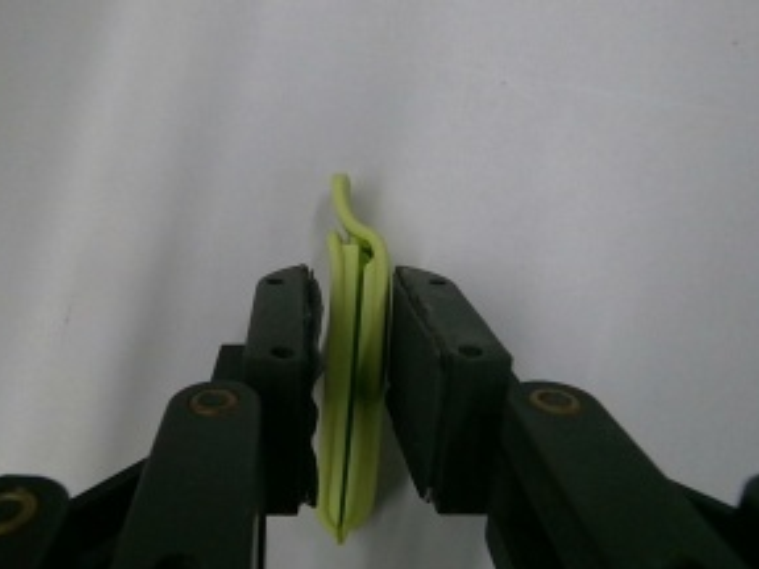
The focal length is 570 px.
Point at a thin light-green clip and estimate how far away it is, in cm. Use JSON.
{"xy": [349, 417], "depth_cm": 9.5}
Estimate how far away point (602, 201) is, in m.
0.108
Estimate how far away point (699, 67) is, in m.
0.108
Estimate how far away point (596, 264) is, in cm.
10.8
